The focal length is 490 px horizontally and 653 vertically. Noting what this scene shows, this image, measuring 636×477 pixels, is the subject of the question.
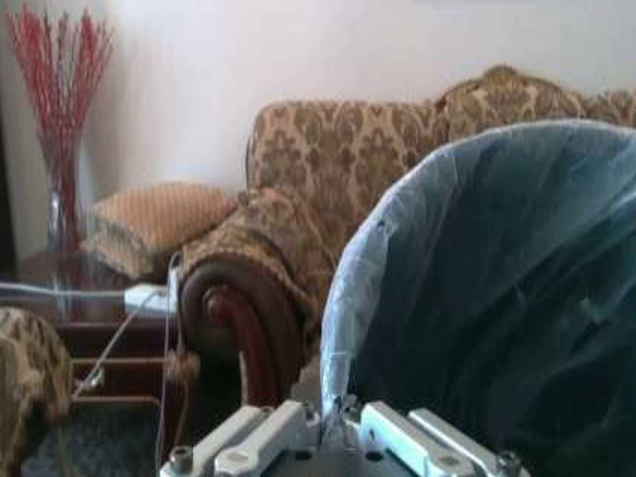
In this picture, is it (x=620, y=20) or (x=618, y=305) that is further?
(x=620, y=20)

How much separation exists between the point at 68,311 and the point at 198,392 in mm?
459

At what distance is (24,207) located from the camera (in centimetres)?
219.8

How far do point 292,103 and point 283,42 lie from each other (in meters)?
0.321

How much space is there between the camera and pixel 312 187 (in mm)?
1853

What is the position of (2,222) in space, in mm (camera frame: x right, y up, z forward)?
(-1421, 56, 2129)

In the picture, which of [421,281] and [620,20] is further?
[620,20]

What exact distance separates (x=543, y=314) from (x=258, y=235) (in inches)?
48.34

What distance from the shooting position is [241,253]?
1.313 meters

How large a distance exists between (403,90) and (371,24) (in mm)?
252

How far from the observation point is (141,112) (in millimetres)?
2146

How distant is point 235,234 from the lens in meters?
1.402

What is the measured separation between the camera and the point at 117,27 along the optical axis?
2099 mm

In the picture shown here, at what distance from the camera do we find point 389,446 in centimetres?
14.7

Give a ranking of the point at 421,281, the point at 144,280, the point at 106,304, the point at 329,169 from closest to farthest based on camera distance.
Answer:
the point at 421,281 → the point at 106,304 → the point at 144,280 → the point at 329,169

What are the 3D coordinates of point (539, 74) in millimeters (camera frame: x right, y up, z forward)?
(955, 535, 2125)

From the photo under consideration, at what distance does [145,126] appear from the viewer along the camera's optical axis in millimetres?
2154
